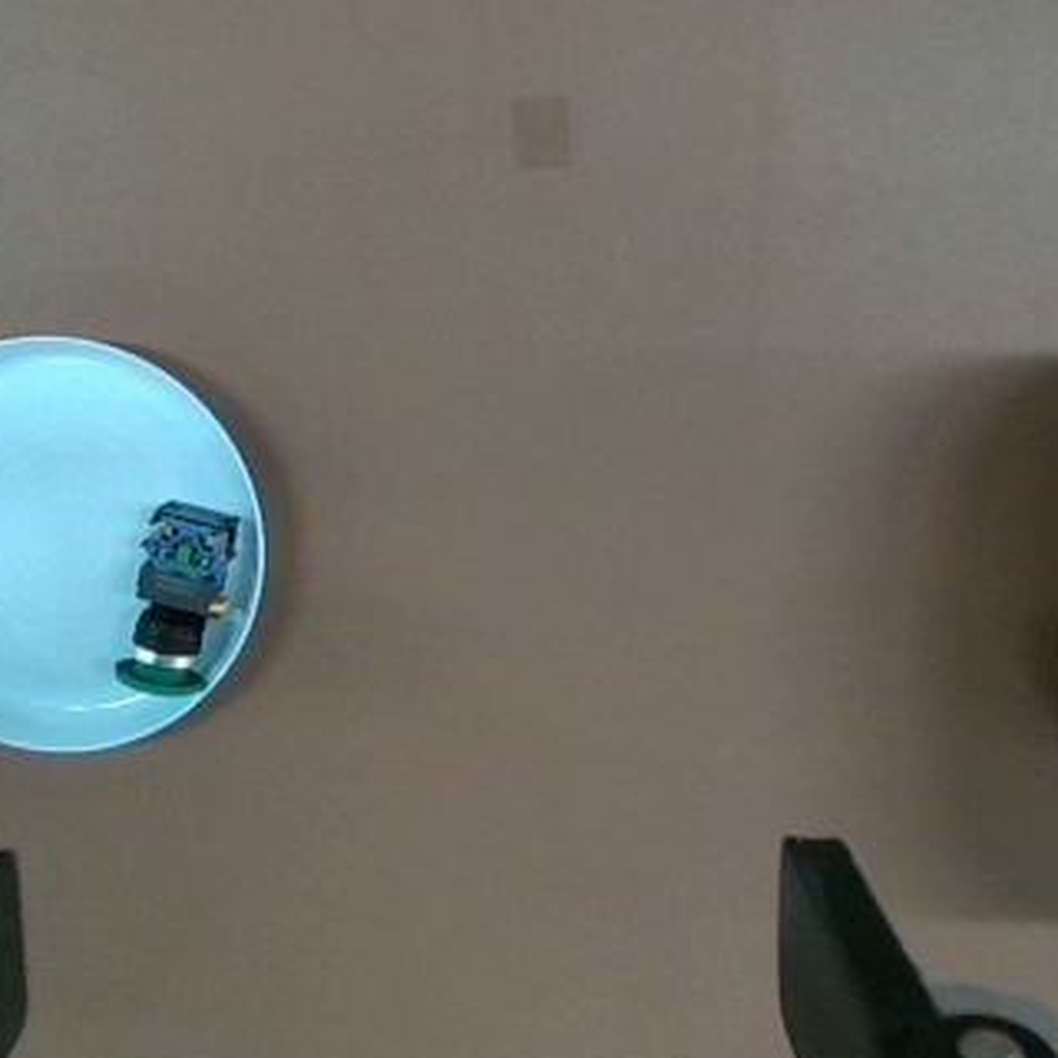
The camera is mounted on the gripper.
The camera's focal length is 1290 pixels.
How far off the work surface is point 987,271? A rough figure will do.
Roughly 0.00 m
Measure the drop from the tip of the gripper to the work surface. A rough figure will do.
Roughly 0.40 m
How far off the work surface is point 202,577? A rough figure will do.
Roughly 0.03 m
